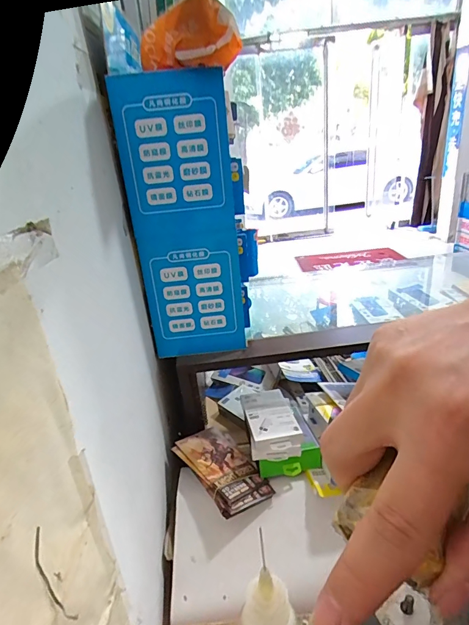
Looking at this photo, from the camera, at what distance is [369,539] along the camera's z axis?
13.8 centimetres

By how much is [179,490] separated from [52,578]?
530mm

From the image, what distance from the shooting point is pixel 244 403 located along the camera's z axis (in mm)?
945

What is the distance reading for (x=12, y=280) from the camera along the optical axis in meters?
0.343

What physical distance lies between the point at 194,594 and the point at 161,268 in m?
0.647

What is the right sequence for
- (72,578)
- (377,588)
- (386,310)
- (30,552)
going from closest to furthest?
(377,588) < (30,552) < (72,578) < (386,310)

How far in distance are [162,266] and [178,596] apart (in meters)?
0.650

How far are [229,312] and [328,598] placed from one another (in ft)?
2.498

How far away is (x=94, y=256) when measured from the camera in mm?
600

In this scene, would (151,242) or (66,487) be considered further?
(151,242)

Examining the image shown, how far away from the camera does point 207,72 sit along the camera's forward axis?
0.671m

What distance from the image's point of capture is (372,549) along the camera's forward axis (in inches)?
5.38

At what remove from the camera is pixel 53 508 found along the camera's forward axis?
37.0 cm

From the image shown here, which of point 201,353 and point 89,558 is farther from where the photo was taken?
point 201,353

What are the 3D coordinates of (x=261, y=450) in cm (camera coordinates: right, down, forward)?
(5.7, 29.4, 82.2)

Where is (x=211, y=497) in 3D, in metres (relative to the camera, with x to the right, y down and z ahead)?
(-0.051, 0.403, 0.838)

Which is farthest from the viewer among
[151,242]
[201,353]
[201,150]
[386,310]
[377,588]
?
[386,310]

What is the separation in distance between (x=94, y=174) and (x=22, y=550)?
52.3cm

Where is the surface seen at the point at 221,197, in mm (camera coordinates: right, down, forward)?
(-27, -234, 775)

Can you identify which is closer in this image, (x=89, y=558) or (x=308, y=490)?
(x=89, y=558)

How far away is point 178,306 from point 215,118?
0.398 m

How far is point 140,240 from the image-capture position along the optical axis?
0.810m

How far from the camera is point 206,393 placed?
4.062ft
